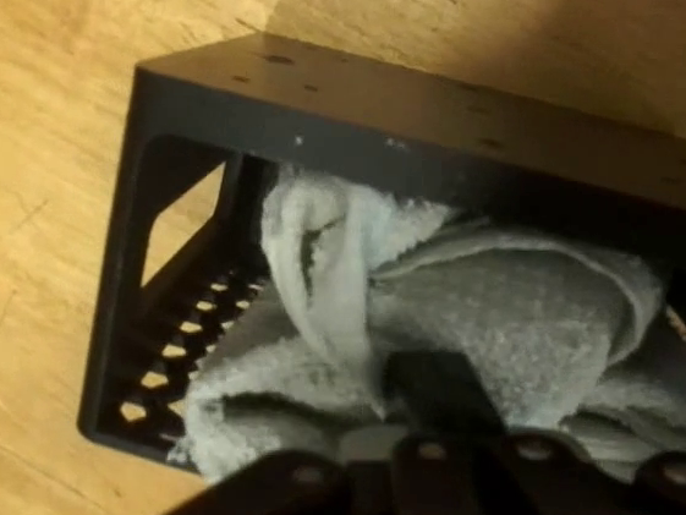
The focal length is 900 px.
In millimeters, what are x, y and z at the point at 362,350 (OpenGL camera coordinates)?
(3, -17, -164)

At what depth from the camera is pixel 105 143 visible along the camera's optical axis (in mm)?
303

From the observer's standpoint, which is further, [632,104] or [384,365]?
[632,104]

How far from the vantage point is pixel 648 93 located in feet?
0.922

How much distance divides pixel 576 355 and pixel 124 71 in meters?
0.193

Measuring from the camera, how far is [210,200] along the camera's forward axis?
0.303m

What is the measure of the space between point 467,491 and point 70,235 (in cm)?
23.1

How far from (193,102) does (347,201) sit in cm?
3.3

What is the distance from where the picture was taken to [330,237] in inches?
6.62

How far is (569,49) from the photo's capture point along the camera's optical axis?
11.01 inches

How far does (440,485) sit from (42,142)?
0.231 m

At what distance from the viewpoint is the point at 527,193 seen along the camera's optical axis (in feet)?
0.521

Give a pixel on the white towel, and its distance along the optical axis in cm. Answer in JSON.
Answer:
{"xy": [510, 313], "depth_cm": 16.2}

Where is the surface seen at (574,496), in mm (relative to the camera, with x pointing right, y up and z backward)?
(30, -31, -118)

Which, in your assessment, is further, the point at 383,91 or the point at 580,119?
the point at 580,119

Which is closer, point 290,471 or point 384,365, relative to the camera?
point 290,471

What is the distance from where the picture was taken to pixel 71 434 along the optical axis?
0.338 metres

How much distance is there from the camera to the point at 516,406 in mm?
160
